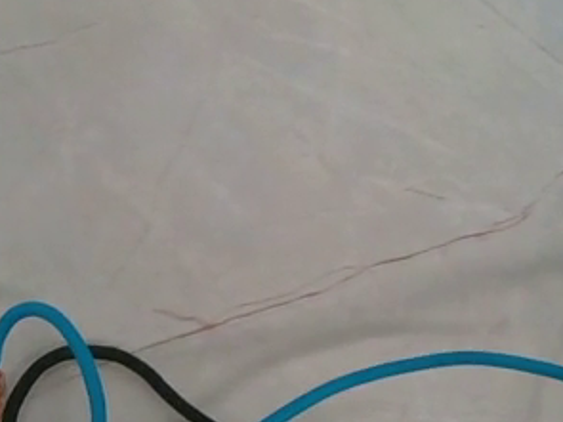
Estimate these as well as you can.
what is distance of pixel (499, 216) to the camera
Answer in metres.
Approx. 0.13 metres.
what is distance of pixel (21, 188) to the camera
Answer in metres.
Approx. 0.11 metres.
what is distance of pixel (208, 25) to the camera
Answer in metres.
Approx. 0.13 metres.
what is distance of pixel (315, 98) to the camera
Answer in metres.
Approx. 0.13 metres.
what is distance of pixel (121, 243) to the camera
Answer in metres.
Approx. 0.11 metres.
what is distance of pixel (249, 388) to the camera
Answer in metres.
Approx. 0.10 metres.
